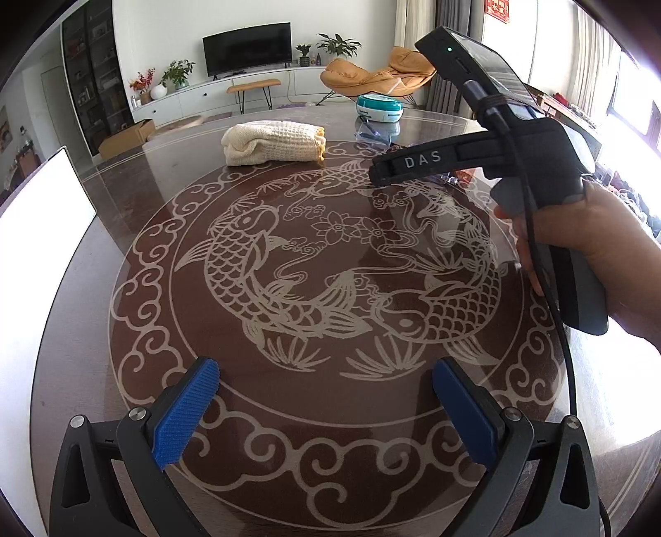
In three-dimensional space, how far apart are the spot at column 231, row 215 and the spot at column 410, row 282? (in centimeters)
13.8 centimeters or so.
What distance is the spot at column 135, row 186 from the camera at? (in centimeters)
That's 23.1 centimeters.
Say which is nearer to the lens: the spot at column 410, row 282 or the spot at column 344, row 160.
The spot at column 410, row 282, I think.
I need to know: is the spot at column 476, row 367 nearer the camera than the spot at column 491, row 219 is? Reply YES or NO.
YES
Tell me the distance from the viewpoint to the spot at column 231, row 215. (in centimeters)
The spot at column 231, row 215 sits about 18.2 centimeters away.
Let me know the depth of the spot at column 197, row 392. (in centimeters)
Roughly 8.7 centimeters from the viewpoint.
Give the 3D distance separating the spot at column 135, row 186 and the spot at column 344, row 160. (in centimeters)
I get 25.1 centimeters.
